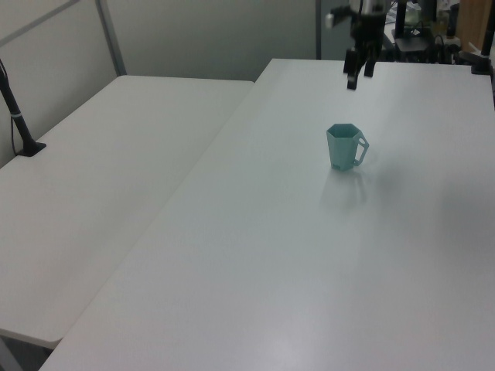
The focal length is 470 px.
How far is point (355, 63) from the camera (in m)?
1.06
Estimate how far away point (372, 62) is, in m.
1.16
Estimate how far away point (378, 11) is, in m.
1.00
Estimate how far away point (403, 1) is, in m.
0.91
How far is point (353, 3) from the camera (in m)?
1.03
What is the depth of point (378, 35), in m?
1.05
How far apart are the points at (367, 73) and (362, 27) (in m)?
0.16
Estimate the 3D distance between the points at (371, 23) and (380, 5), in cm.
4.1
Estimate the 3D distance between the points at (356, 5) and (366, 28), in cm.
5.2
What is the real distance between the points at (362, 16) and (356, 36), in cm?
4.5
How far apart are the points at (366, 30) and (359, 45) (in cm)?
3.7
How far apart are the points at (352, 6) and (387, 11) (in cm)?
7.5
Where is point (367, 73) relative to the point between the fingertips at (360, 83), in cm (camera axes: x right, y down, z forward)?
2.5, -2.8, 2.4
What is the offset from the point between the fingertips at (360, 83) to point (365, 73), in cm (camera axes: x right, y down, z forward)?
2.0, -2.9, 2.8
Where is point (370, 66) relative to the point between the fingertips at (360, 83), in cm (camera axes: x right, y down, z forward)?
2.9, -4.2, 1.0
